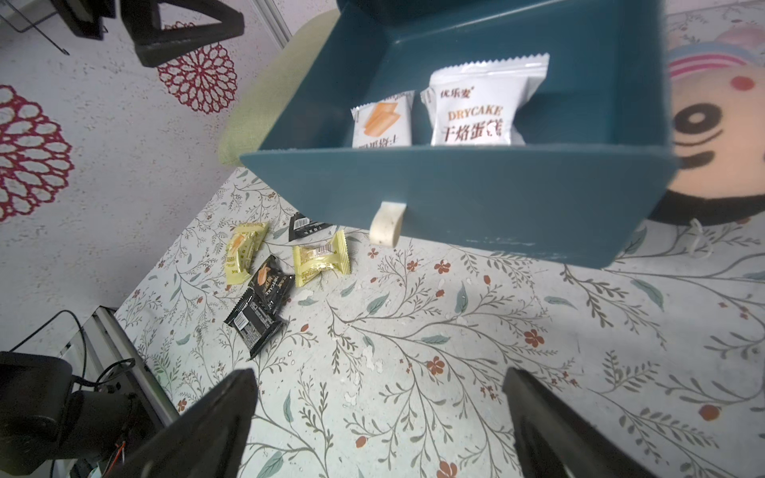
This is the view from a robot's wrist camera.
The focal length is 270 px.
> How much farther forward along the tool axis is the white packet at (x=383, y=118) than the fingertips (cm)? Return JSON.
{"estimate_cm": 14.9}
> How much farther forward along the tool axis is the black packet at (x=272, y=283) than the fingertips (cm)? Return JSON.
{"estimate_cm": 23.4}
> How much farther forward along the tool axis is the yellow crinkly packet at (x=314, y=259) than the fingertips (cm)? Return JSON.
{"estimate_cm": 23.1}
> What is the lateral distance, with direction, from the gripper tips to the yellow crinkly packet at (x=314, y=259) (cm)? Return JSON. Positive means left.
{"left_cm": 8.5}
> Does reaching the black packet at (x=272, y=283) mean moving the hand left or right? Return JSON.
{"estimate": "left"}
